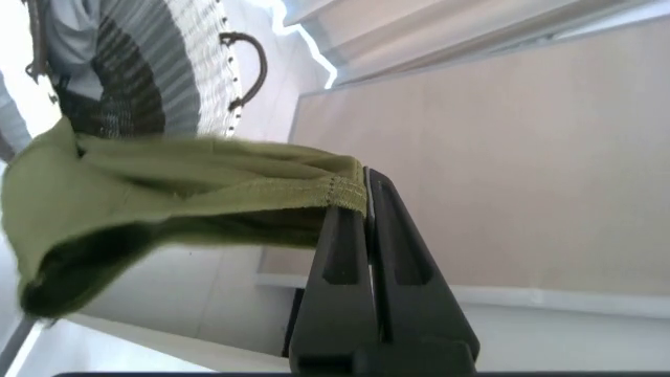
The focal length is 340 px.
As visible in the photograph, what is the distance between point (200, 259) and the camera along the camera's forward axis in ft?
3.354

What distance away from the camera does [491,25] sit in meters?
1.271

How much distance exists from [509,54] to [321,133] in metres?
0.679

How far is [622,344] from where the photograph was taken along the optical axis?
2.228 feet

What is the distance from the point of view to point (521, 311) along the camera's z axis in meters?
0.781

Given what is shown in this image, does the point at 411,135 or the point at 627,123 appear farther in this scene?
the point at 411,135

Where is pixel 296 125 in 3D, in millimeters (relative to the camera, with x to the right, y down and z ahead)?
(-146, -260, 1385)

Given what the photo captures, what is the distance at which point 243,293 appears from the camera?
1120 mm

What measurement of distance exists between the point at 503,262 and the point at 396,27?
3.381 ft

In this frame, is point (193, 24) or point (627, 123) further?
point (627, 123)

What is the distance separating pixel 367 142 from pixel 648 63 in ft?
2.543

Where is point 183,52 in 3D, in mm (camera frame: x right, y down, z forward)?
(-294, -269, 666)

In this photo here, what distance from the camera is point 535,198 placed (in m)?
0.852

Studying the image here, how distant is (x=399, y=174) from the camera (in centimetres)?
106.2

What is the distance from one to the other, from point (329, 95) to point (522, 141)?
2.427 ft

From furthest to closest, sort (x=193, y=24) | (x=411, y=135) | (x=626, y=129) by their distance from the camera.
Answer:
(x=411, y=135) > (x=626, y=129) > (x=193, y=24)

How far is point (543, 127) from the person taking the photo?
0.922 metres

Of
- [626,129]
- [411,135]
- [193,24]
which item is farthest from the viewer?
[411,135]

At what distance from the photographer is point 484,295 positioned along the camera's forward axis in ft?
2.680

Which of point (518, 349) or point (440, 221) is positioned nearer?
point (518, 349)

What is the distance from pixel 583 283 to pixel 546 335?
14.0cm

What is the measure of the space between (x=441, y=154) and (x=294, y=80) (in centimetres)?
78.3

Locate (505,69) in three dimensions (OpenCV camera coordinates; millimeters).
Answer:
(542, -375, 1059)
